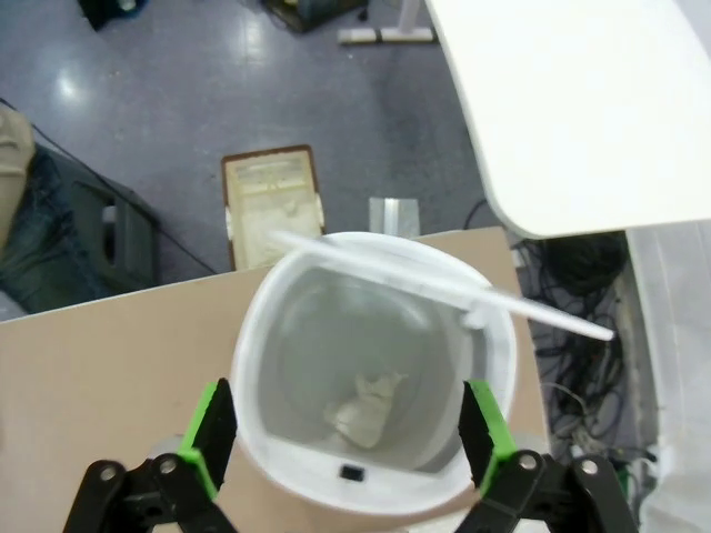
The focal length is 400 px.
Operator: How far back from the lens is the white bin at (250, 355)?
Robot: 17.7 centimetres from the camera.
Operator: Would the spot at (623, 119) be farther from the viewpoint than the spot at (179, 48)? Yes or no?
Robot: no
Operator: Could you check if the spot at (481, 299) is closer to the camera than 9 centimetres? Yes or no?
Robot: no
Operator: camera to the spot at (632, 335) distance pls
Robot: Its depth is about 126.2 centimetres.
